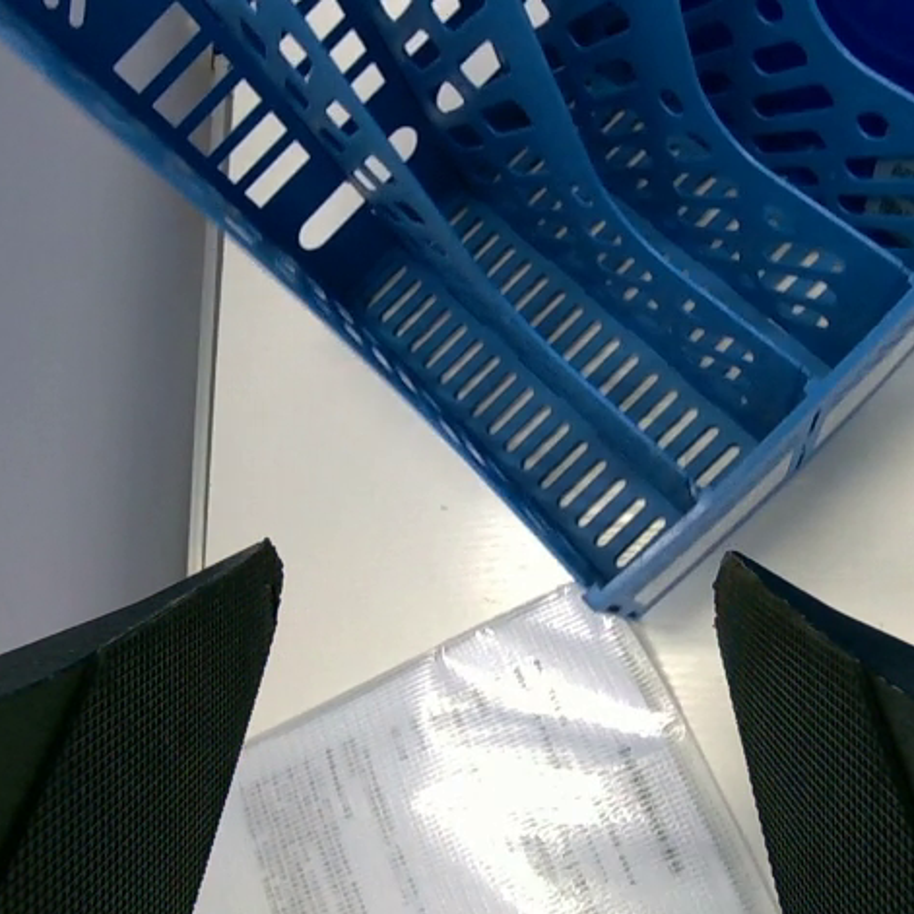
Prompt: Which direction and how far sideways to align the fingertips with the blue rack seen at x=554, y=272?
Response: Right: 2.0 cm

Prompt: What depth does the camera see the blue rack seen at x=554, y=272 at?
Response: 42.4 cm

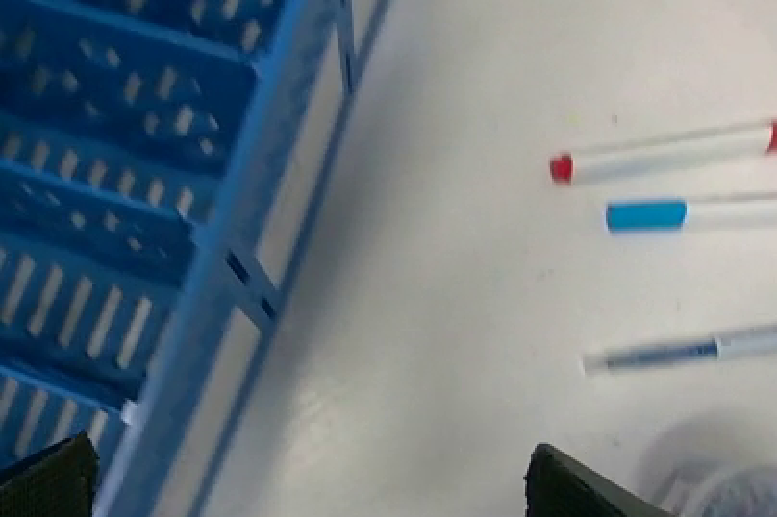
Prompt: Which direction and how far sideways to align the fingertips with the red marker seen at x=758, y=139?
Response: Right: 18.4 cm

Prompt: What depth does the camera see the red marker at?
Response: 32.0 cm

